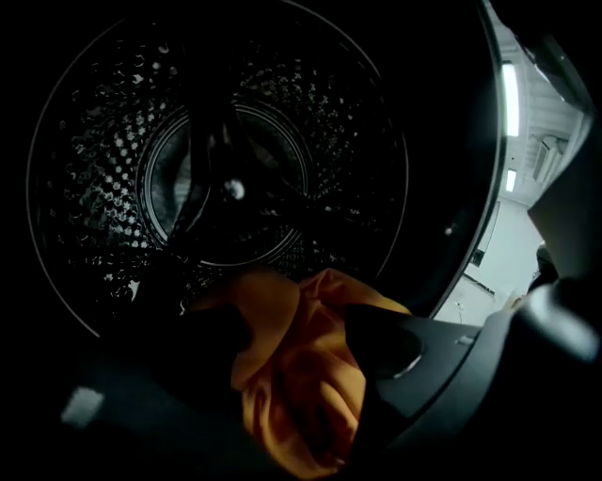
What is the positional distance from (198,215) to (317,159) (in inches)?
15.24

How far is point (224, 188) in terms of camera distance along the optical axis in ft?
1.227

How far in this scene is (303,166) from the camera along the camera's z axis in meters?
0.447

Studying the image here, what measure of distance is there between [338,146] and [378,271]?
0.290 m

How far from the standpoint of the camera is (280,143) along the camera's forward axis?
0.391 meters

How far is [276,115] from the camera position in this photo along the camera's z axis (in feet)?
1.077

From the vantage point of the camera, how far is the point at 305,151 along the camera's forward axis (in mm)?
418

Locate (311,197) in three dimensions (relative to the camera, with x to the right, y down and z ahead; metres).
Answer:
(0.047, -0.139, 0.474)

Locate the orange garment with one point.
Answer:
(302, 376)

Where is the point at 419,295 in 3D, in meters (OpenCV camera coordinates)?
(0.137, 0.065, 0.124)

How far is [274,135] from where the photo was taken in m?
0.371

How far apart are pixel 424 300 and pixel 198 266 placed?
53.7 cm

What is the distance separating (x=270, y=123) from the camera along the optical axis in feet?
1.130

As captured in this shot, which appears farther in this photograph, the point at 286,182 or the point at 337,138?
the point at 286,182

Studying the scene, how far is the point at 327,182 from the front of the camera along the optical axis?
398 mm

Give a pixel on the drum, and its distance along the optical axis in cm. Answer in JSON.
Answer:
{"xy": [235, 187], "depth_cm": 39.0}

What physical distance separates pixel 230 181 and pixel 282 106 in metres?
0.256
